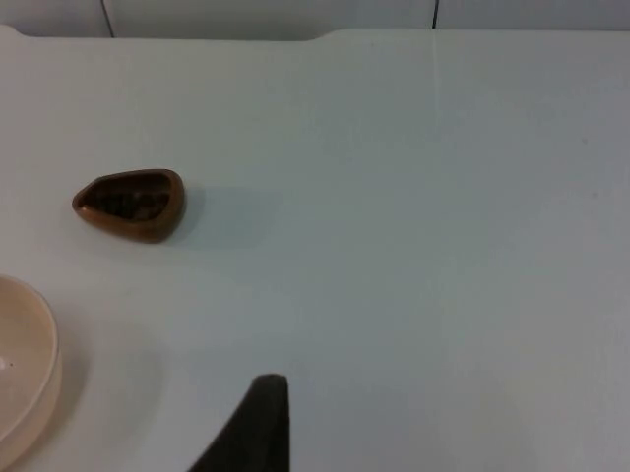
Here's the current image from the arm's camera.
- camera-to-point column 250, row 272 distance: 49cm
- point column 462, row 419 to point column 285, row 44 dist: 49cm
- proximity winner point column 120, row 25 vs point column 425, row 366: Point column 425, row 366
- point column 157, row 337 vs point column 251, row 78 nearer: Point column 157, row 337
- point column 285, row 44 z-depth: 71cm
- range to point column 462, row 419: 40cm
- distance between point column 250, row 272 and point column 157, row 337: 9cm
- direct distance point column 120, row 25–point column 251, row 78: 21cm
